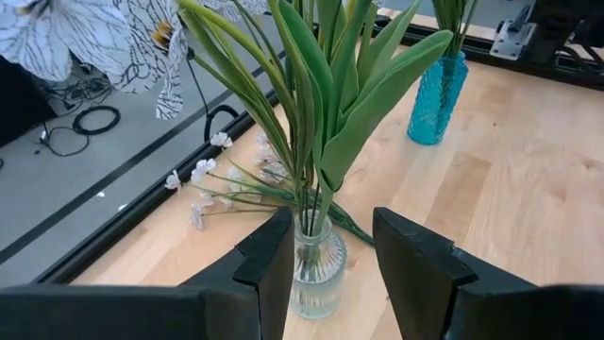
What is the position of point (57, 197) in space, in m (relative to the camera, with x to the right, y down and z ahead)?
(-1.284, 0.130, 1.570)

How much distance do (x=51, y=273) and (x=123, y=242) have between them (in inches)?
2.88

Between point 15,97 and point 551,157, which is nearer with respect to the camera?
point 551,157

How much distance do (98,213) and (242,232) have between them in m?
1.459

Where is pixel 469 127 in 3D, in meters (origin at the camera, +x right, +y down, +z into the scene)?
(0.273, -0.074, 0.503)

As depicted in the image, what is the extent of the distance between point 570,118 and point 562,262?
30.5 centimetres

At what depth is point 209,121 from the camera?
163.6 cm

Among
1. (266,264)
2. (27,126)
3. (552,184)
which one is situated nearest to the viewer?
(266,264)

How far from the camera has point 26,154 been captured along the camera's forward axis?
71.09 inches

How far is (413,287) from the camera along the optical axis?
75 millimetres

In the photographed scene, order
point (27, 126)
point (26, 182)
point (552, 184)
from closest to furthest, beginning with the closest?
point (552, 184), point (26, 182), point (27, 126)

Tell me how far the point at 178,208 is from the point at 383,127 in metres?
0.338

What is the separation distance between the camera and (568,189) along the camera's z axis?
1.346 feet

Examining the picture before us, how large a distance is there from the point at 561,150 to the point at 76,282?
0.678 m

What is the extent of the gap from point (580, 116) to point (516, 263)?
35.0cm

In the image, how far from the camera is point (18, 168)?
1.718 meters

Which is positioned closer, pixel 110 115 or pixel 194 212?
pixel 194 212

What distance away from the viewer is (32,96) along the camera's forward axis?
1.914 m

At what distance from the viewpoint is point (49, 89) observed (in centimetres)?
221.2

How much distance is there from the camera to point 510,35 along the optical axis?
0.656 meters

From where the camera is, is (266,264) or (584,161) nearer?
(266,264)

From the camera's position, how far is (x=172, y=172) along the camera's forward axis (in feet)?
1.382

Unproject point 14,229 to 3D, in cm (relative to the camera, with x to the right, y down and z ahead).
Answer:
(-137.8, 26.7, 143.9)
